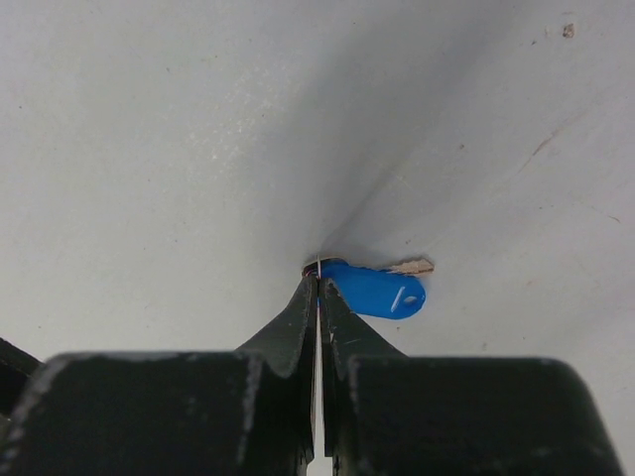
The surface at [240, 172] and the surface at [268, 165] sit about 0.4 inches from each other.
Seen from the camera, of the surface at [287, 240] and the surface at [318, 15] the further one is the surface at [287, 240].
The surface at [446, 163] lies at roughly 5.6 inches from the camera.
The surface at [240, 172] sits 5.7 inches from the camera.
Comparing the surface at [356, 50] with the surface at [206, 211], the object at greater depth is the surface at [206, 211].
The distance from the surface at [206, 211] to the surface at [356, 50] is 3.1 inches.
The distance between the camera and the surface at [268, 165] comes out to 5.6 inches.
